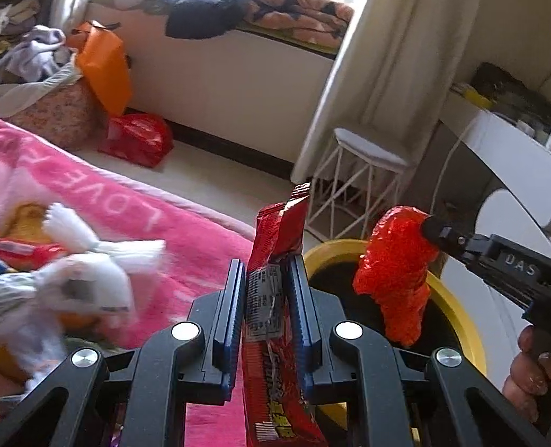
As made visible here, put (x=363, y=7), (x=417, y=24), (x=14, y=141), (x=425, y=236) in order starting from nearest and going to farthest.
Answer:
(x=425, y=236) < (x=14, y=141) < (x=363, y=7) < (x=417, y=24)

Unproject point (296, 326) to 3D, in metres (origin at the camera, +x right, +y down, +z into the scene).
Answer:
(0.006, 0.029, 0.089)

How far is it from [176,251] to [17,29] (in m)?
1.642

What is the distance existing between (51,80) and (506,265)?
147.7cm

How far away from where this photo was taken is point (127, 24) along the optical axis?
130.9 centimetres

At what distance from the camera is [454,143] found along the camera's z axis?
1.256 metres

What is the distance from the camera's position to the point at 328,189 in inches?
53.24

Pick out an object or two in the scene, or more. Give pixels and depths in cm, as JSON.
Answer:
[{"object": "long red snack wrapper", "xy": [275, 364], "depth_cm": 10.5}, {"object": "yellow-rimmed bin", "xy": [459, 313], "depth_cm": 37.8}]

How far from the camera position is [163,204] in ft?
1.335

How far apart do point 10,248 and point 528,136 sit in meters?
0.993

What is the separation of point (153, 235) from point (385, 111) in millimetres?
1216

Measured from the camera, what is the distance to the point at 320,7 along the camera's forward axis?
3.886 feet

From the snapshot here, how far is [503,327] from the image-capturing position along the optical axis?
545 mm

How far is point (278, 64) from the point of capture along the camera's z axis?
1335 millimetres

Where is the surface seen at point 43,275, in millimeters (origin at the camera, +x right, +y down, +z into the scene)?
(-171, 43, 197)

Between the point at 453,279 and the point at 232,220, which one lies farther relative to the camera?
the point at 453,279

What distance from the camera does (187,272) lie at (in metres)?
0.339

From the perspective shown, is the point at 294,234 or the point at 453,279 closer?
the point at 294,234
